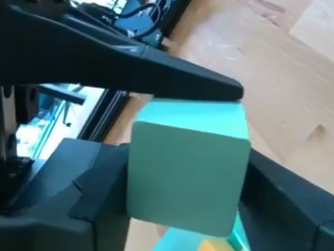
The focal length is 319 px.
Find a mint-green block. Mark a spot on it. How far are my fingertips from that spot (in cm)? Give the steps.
Where the fingertips would meet: pixel (185, 159), depth: about 11.0 cm
Mint-green block: pixel (190, 165), depth: about 8.2 cm
Forward = object depth - fingertip depth = 8.2 - 11.0 = -2.8 cm
Right of the fingertips: about -0.1 cm
Down from the fingertips: about -0.3 cm
Distance = sqrt(forward^2 + right^2 + down^2) = sqrt((-2.8)^2 + (-0.1)^2 + (-0.3)^2) = 2.8 cm
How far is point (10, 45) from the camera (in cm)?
9.7
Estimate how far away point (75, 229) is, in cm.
5.0
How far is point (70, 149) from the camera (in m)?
0.126
